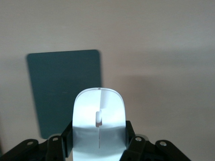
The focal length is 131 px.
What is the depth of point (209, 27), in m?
0.248
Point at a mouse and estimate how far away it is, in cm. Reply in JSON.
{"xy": [99, 124], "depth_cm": 12.9}
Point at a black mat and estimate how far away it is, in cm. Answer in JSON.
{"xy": [64, 87], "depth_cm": 28.5}
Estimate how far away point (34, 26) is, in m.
0.263
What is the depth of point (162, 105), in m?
0.285
